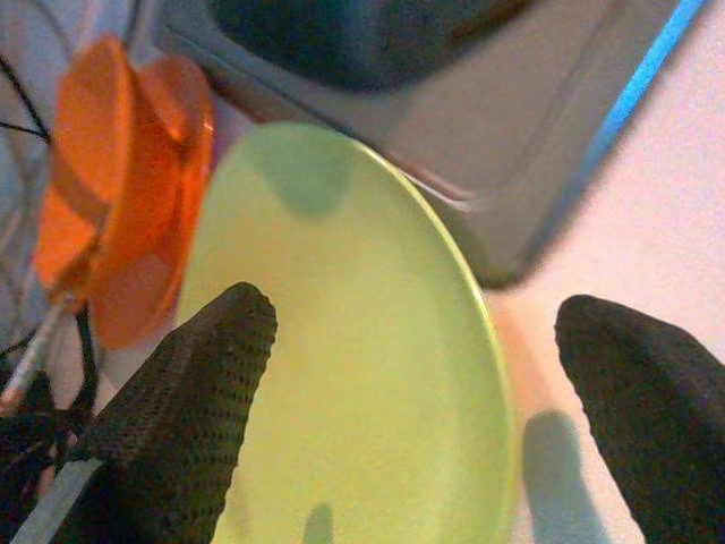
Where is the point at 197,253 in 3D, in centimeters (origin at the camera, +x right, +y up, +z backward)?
(-9.9, 1.3, -26.9)

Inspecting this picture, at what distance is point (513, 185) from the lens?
145 millimetres

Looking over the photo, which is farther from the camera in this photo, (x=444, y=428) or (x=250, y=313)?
(x=444, y=428)

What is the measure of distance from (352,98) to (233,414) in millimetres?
168

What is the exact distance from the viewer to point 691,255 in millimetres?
116

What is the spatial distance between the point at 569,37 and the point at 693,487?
5.00 inches

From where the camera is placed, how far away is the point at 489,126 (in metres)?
0.15

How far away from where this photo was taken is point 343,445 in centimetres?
18.3

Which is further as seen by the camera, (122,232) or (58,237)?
(58,237)

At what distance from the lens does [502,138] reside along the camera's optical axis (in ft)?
0.49

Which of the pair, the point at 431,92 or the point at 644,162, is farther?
the point at 431,92

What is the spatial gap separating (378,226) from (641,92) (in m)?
0.09

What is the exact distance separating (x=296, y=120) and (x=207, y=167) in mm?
86

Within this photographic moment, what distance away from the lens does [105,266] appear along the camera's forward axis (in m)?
0.27

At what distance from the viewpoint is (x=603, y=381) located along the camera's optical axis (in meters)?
0.08

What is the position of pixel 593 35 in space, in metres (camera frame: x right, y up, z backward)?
(0.066, 0.070, -0.132)

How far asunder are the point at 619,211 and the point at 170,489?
0.12 m

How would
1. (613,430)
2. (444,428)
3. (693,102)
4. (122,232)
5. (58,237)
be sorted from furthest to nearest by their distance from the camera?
1. (58,237)
2. (122,232)
3. (444,428)
4. (693,102)
5. (613,430)

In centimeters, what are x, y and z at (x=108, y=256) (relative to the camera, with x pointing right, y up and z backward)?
(-15.3, 1.1, -26.9)

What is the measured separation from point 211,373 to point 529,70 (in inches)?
5.26

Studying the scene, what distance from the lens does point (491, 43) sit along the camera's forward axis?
159 millimetres

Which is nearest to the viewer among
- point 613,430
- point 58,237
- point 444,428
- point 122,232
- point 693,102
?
point 613,430

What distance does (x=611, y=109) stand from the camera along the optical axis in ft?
0.42
